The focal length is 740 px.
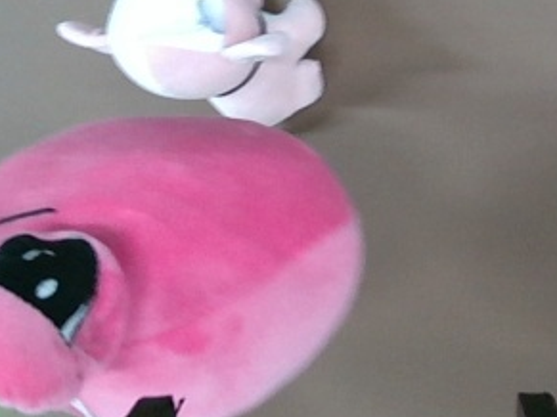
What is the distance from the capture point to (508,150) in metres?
0.56

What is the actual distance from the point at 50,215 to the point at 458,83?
39.9 centimetres

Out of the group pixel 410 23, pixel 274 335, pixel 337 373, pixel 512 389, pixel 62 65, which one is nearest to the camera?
pixel 274 335

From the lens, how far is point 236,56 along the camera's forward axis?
1.649 ft

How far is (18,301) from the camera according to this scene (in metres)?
0.22

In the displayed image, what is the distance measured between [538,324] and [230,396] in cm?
40.3

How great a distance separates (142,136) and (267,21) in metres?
0.32

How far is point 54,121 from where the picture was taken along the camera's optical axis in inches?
31.76

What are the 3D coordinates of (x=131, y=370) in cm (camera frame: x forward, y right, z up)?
(24.1, -4.4, -4.9)

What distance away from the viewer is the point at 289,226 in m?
0.27

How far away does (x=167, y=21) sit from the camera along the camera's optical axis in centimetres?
49.3

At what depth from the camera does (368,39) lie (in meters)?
0.60

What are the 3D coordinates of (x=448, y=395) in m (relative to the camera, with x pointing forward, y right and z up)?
(0.654, 0.151, -0.165)

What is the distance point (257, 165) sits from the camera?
0.908ft

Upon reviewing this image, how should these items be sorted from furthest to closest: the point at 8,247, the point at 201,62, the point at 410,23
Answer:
1. the point at 410,23
2. the point at 201,62
3. the point at 8,247

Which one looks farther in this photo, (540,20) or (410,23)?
(410,23)

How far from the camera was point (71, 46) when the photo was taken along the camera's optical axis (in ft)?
2.52

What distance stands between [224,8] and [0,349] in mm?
334

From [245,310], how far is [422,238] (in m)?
0.39

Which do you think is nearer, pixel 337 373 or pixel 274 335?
pixel 274 335

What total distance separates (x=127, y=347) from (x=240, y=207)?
5.8 cm

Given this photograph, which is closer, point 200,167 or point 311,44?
point 200,167

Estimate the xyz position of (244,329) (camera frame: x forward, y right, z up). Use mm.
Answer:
(256, -11, -40)
